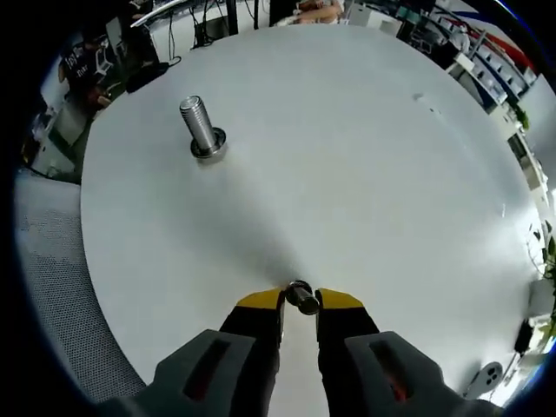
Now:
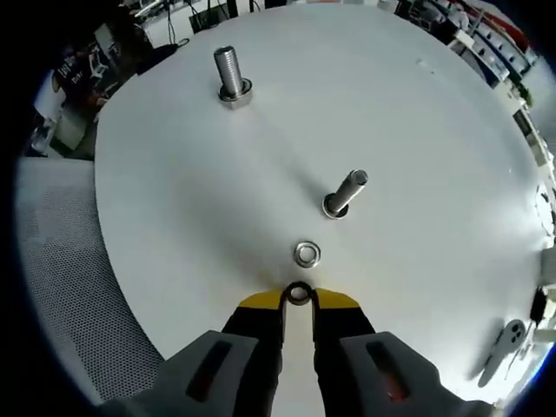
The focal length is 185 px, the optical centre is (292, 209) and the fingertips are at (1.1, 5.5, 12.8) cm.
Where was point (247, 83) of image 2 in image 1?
[220, 135]
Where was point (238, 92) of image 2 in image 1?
[211, 147]
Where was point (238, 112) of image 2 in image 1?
[212, 167]
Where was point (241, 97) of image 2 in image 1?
[214, 154]
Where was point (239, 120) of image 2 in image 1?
[213, 173]
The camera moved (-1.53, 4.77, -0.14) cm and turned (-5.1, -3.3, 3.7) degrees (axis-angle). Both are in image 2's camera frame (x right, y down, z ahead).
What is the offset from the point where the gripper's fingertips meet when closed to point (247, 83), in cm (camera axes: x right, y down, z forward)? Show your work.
In image 1: (220, 135)
Lens distortion: too large to triangulate
Depth by eye ≈ 14.3 cm
Right of the camera ≈ -4.3 cm
Down from the camera ≈ -12.1 cm
From the fingertips = (right, down, depth) - fingertips = (-4.3, -12.1, 14.3) - (1.1, 5.5, 12.8) = (-5.4, -17.6, 1.5) cm
Between the fingers? no
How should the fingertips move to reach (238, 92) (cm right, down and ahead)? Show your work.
In image 1: (211, 147)
Lens distortion: too large to triangulate
Depth by eye ≈ 14.1 cm
Right of the camera ≈ -5.0 cm
Down from the camera ≈ -10.9 cm
From the fingertips = (right, down, depth) - fingertips = (-5.0, -10.9, 14.1) - (1.1, 5.5, 12.8) = (-6.1, -16.4, 1.3) cm
Between the fingers? no
